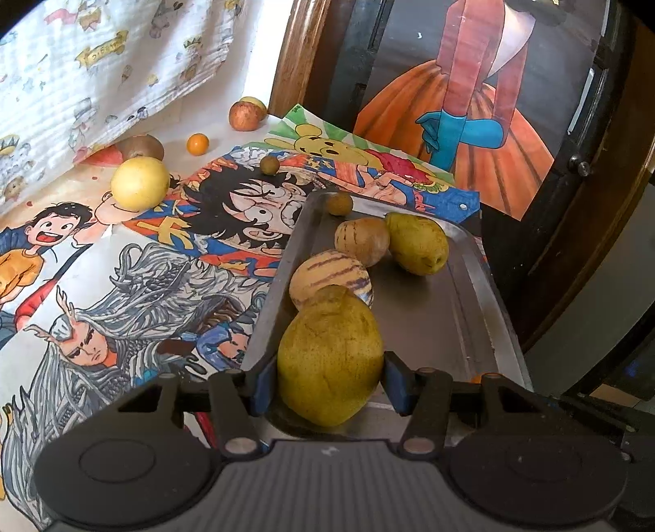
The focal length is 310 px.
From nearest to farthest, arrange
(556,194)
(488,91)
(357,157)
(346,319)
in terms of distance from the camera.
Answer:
(346,319) → (357,157) → (488,91) → (556,194)

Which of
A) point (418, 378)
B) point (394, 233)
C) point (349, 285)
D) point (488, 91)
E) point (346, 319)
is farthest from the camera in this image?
point (488, 91)

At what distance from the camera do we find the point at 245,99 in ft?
1.659

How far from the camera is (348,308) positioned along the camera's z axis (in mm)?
130

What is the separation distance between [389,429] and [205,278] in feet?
0.528

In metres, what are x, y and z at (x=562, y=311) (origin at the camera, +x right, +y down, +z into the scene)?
(0.661, 0.079, 0.675)

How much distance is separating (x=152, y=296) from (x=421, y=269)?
212 millimetres

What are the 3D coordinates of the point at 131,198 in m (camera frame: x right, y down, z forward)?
(-0.183, -0.079, 0.229)

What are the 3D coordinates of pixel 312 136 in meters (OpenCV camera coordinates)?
(-0.033, -0.288, 0.544)

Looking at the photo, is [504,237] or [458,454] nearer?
[458,454]

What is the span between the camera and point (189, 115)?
0.429 m

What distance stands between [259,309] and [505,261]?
0.980 m

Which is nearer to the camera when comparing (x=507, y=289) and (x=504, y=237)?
(x=504, y=237)

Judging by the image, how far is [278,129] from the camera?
20.84 inches

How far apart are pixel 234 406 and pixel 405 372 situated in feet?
0.212

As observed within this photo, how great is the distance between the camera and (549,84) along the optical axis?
0.536 metres

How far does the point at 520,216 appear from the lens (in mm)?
813

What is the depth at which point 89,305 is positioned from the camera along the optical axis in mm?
158

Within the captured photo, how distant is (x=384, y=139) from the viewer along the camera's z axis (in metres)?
0.777

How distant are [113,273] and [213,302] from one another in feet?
0.272

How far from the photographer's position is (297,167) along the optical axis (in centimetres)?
39.2

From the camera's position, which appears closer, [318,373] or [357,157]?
[318,373]

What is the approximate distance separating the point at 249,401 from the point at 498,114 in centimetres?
89.4
